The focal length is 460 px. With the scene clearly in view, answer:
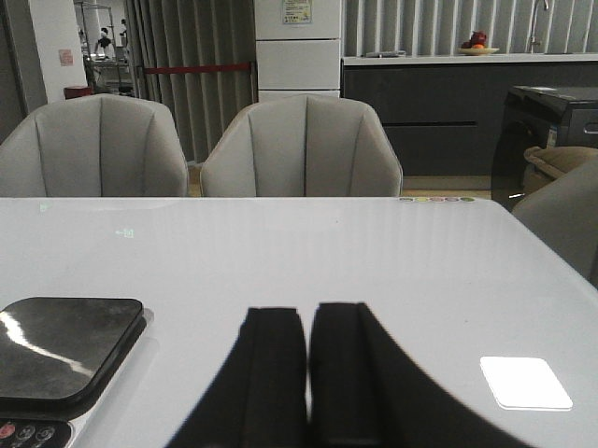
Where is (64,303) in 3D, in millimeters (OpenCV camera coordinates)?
(-227, 89, 456)

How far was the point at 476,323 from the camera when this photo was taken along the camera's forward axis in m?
0.478

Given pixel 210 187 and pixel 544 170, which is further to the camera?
pixel 544 170

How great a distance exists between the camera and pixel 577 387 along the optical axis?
38.7 centimetres

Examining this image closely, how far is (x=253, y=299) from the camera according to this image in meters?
0.531

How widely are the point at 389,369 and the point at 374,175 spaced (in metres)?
0.981

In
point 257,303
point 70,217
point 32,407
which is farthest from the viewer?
point 70,217

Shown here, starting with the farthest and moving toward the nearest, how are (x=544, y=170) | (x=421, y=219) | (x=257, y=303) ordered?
(x=544, y=170)
(x=421, y=219)
(x=257, y=303)

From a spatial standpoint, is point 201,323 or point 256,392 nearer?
point 256,392

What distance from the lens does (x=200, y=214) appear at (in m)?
0.805

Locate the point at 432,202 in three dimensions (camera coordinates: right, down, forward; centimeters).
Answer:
(24.6, -2.0, 83.6)

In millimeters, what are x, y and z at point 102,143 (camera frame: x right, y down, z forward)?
(-496, -179, 1185)

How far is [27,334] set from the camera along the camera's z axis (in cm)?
40.9

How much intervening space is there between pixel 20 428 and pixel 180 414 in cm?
11.0

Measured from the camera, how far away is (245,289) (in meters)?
0.552

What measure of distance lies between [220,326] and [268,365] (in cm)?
40.5

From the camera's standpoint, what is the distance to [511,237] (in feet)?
2.240

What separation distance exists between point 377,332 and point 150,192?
109.4 centimetres

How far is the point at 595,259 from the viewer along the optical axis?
28.66 inches

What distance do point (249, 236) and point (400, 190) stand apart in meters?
0.448

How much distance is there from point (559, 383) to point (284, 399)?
1.309ft

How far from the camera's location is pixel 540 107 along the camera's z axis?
68.63 inches

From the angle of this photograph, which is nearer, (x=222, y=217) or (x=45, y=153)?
(x=222, y=217)
